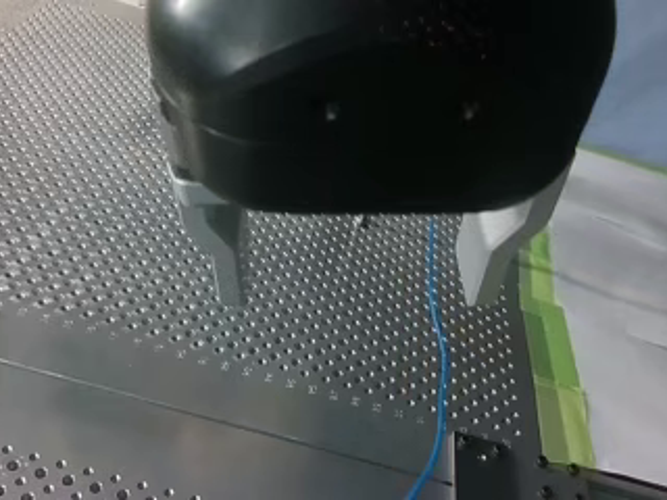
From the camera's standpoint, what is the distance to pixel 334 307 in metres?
0.639

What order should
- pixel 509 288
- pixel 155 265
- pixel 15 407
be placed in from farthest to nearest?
pixel 509 288 → pixel 155 265 → pixel 15 407

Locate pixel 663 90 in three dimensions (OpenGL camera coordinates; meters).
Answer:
(0.612, 0.295, -1.216)

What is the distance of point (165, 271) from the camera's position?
614 millimetres

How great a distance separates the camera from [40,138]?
719 mm

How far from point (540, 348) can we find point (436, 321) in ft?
0.374

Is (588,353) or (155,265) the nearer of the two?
(155,265)

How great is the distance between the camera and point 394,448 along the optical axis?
1.740ft

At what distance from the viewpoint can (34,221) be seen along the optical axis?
618 mm

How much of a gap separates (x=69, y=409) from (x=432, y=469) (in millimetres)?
295

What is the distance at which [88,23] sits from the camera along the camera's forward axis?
0.957m

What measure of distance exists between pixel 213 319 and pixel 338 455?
0.171 meters

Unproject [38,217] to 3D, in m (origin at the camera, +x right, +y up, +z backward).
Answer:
(-0.294, 0.032, -0.624)

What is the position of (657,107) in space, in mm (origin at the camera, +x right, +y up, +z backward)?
(595, 262, -1204)

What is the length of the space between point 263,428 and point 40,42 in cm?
66.9

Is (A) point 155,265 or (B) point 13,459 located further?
(A) point 155,265

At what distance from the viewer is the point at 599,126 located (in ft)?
3.930

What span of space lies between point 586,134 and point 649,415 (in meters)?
0.683

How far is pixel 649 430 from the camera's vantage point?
2.057ft

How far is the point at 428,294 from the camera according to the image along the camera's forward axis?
2.265 feet

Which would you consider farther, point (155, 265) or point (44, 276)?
point (155, 265)

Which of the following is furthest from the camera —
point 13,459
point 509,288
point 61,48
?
point 61,48

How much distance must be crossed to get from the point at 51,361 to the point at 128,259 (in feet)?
0.453
